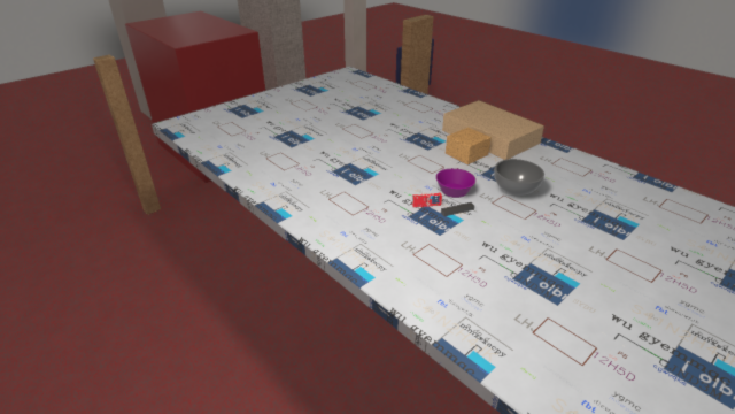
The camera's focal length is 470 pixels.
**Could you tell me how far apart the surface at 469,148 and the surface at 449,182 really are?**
0.11 meters

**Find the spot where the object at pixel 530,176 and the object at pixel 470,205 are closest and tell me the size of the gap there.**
0.07 meters

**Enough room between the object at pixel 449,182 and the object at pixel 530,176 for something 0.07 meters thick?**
no

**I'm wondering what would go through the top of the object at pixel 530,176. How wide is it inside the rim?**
0.09 meters

